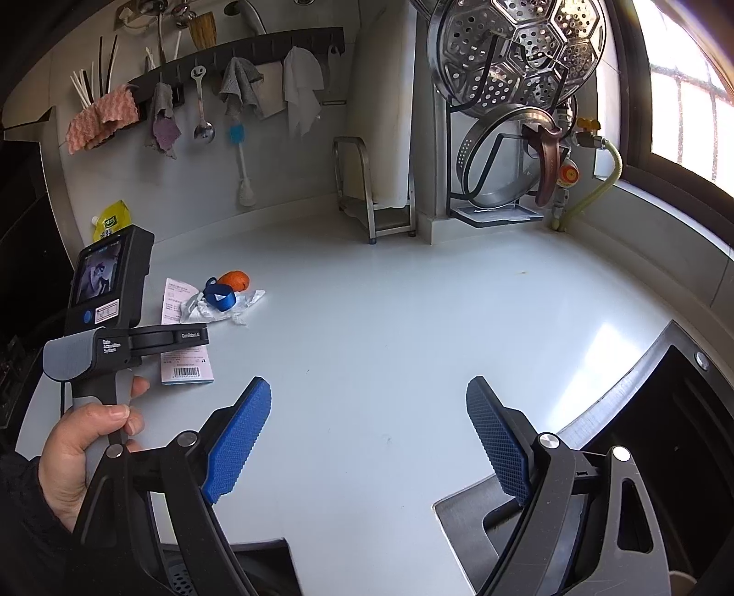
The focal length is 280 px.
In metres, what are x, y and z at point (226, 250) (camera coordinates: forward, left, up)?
(0.489, 0.275, 0.120)

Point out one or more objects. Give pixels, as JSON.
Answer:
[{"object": "wall rail", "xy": [247, 51]}]

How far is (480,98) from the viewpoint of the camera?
28.0 centimetres

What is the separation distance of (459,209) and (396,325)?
235mm

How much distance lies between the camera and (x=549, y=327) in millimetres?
260

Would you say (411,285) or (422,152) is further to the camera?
(422,152)

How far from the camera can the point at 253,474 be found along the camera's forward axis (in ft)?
0.542

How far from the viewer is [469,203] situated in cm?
39.2

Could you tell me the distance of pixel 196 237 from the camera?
1.752 feet

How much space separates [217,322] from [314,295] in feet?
0.415

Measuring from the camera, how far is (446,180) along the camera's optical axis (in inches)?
14.91

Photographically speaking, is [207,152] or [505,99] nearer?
[505,99]

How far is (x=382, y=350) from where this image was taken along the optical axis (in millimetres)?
256

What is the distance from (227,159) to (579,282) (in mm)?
674

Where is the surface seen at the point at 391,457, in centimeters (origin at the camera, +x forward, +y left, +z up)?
(17.4, -1.6, -9.9)

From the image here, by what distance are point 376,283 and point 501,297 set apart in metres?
0.154

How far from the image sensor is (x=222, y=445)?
6.9 cm

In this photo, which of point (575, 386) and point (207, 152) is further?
point (207, 152)
